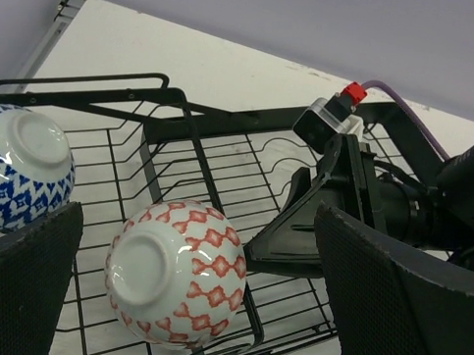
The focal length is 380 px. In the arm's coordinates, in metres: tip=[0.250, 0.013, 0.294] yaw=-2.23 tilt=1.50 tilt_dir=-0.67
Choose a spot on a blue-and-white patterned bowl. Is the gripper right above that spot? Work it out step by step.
Blue-and-white patterned bowl: pixel (0, 162)
Where the gripper would land: (151, 327)
Error right in the image ≈ -0.122 m
Error up in the image ≈ 0.098 m
Image right, in the arm's axes = (cos(yaw), sin(yaw)) = (cos(-2.23), sin(-2.23)) = (-0.612, -0.790)
Image up, in the arm's axes = (-sin(yaw), cos(yaw)) = (0.790, -0.612)
Move = error right × image right + error up × image up = -0.122 × (-0.612, -0.790) + 0.098 × (0.790, -0.612) = (0.152, 0.036) m
New position = tip + move = (0.250, 0.013) + (0.152, 0.036) = (0.402, 0.049) m
Distance to move = √(0.152² + 0.036²) = 0.156 m
Lined up (within 0.02 m)? 0.156 ≥ 0.02, so no
